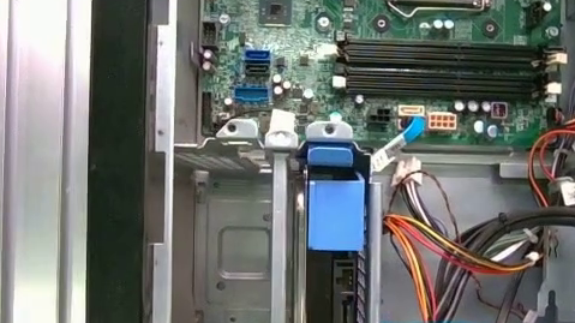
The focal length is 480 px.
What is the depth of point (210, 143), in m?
0.186
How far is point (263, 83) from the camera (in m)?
0.321
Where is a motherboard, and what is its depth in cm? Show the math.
Position in the image: (367, 16)
Edges: (202, 26), (559, 26)
Size in pixels = 559 - 202 = 357 px
Real size ≈ 24.7 cm
Depth = focal length · real size / size in pixels = 480 · 24.7 / 357 = 33.2 cm
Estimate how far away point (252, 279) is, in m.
0.335
